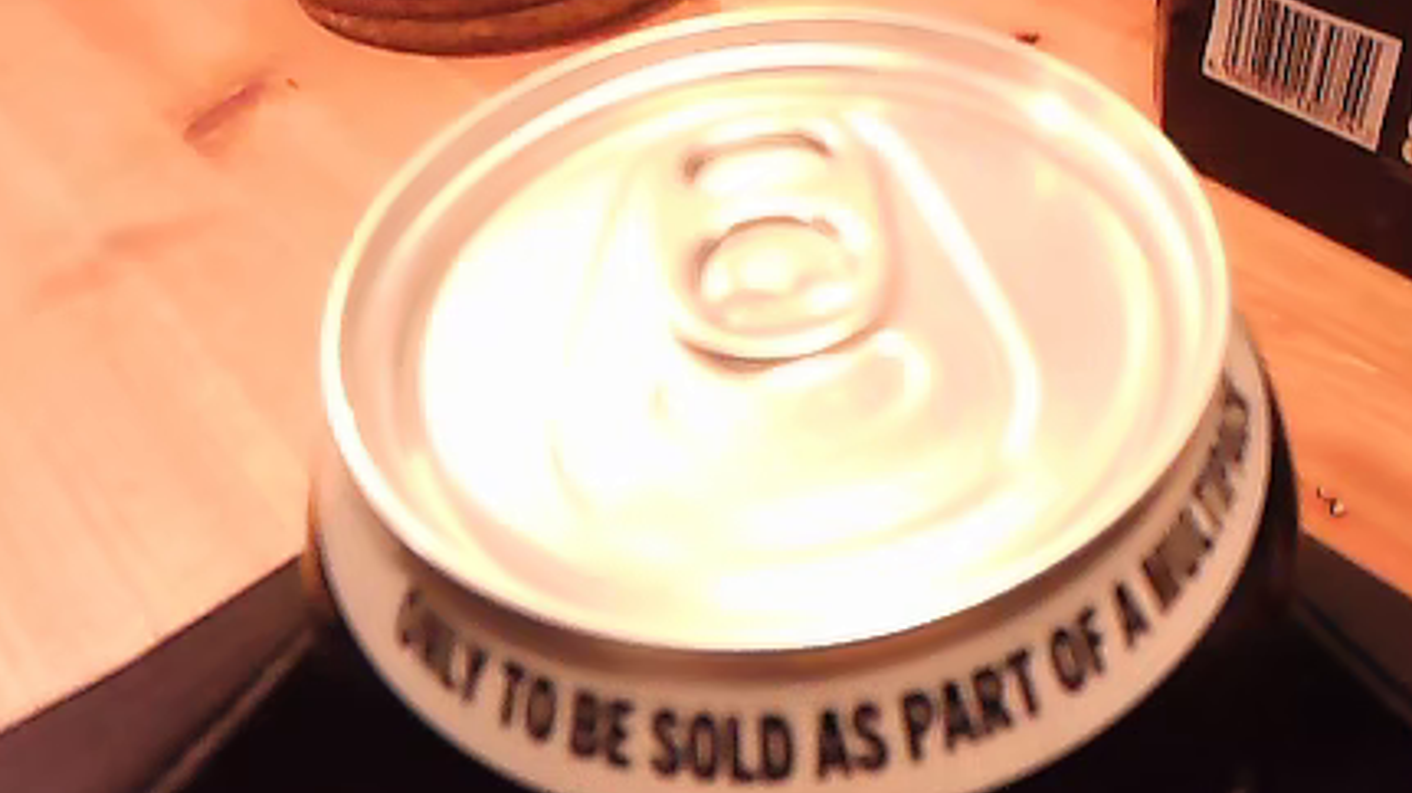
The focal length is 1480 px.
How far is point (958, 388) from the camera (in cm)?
7.9
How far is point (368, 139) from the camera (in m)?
0.529
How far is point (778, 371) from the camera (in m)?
0.081
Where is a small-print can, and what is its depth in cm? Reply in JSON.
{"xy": [807, 506], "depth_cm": 7.4}
